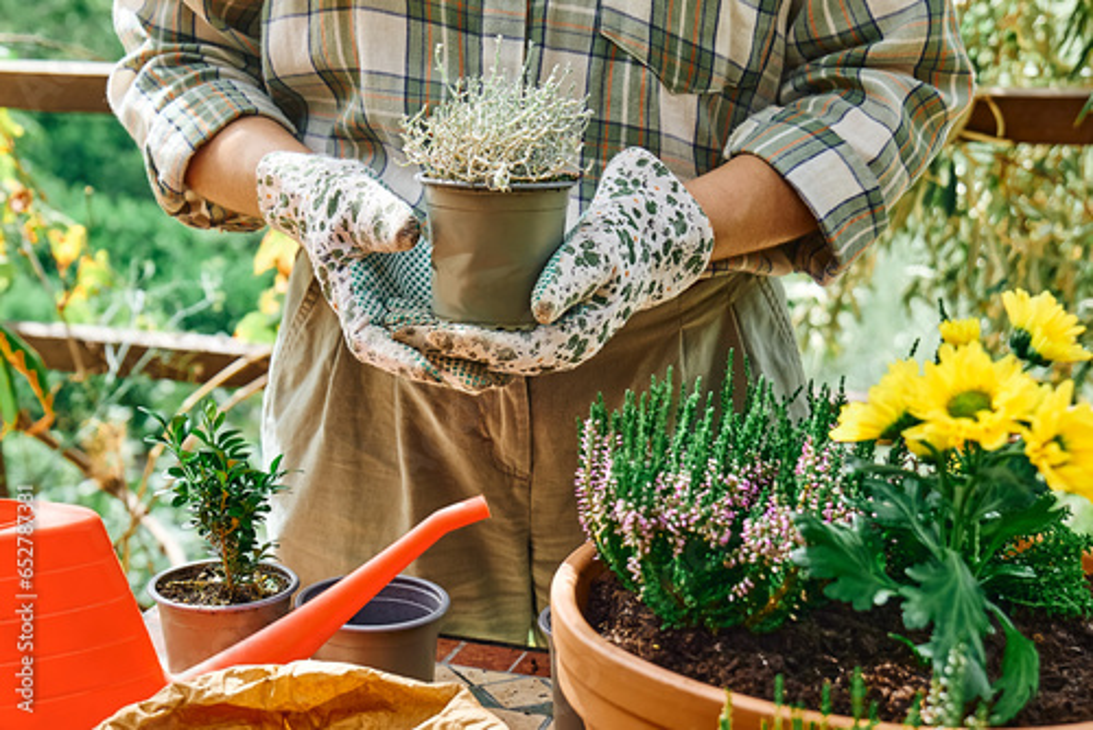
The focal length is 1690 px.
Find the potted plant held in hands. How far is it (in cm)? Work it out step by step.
Position in the image: (495, 189)
Edge pixels: (479, 322), (499, 44)
Span in the image = √((499 - 479)² + (322 - 44)²) = 279 px
Actual span ≈ 18.3 cm
Depth = focal length × actual span / span in the image = 1690 × 18.3 / 279 = 110.8 cm
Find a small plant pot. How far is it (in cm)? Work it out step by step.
Position in the image: (492, 248)
Edge pixels: (457, 320), (521, 184)
Span in the image = √((521 - 457)² + (320 - 184)²) = 150 px
Actual span ≈ 9.9 cm
Depth = focal length × actual span / span in the image = 1690 × 9.9 / 150 = 111.5 cm
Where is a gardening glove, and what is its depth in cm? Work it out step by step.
Position in the image: (591, 274)
Edge pixels: (466, 359), (696, 202)
Span in the image = √((696 - 466)² + (359 - 202)²) = 278 px
Actual span ≈ 19.0 cm
Depth = focal length × actual span / span in the image = 1690 × 19.0 / 278 = 115.5 cm
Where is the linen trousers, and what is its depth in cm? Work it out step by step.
Position in the image: (477, 444)
Edge pixels: (272, 514), (796, 348)
Span in the image = √((796 - 272)² + (514 - 348)²) = 550 px
Actual span ≈ 46.9 cm
Depth = focal length × actual span / span in the image = 1690 × 46.9 / 550 = 144.1 cm
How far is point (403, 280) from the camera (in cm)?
125.5
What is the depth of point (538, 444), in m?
1.392
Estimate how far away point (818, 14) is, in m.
1.321
